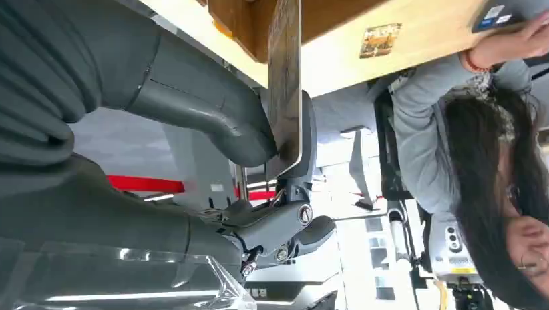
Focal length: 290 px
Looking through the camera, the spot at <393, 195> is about 92.3 cm away.
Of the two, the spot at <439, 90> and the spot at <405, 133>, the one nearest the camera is the spot at <439, 90>.
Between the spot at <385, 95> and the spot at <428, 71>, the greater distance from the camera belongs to the spot at <385, 95>.
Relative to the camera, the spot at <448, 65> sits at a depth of 57.0 cm.
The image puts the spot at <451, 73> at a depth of 57.2 cm.
